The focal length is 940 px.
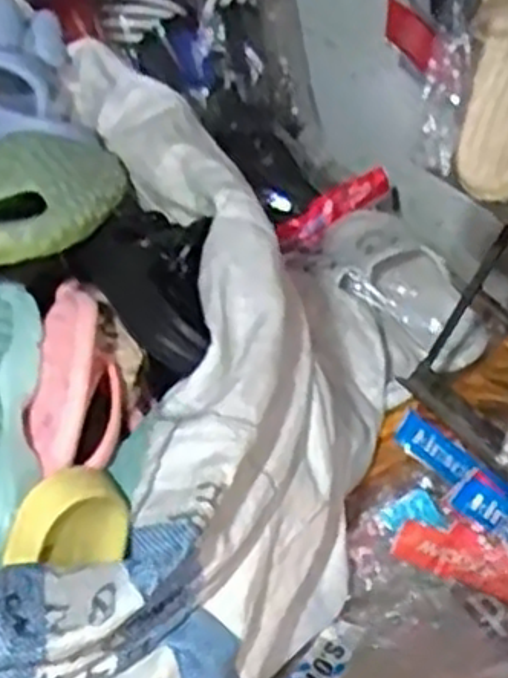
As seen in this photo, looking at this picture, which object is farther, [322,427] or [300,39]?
[300,39]

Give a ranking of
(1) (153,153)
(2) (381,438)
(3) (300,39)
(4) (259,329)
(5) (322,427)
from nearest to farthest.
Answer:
(4) (259,329) → (5) (322,427) → (1) (153,153) → (2) (381,438) → (3) (300,39)

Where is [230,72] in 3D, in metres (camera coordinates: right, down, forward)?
(-0.028, -0.338, 1.256)

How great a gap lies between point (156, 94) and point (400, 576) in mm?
495

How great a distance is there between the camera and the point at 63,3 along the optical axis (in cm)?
103.3

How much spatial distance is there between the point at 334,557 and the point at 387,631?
0.269 ft

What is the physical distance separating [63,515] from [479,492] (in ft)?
1.32

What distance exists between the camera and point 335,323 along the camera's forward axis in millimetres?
990

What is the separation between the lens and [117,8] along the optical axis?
1.12m

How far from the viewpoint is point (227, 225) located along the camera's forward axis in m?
0.74

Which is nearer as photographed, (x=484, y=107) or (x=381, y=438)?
(x=484, y=107)

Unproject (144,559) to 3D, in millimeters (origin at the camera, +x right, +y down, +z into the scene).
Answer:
(-67, 135, 571)

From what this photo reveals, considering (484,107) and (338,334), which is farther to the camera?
(338,334)

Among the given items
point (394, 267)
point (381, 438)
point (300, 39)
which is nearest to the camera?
point (381, 438)

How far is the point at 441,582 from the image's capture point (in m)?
0.83

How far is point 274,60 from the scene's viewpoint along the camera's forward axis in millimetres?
1290

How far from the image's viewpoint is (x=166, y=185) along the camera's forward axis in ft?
2.69

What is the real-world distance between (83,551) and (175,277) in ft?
0.70

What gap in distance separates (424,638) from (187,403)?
32.2 cm

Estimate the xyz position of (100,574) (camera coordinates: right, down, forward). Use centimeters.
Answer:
(-9.6, 14.7, 58.4)

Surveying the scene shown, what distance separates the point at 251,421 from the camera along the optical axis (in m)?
0.64

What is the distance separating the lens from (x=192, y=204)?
2.608 feet

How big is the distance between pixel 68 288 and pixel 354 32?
77.4 cm
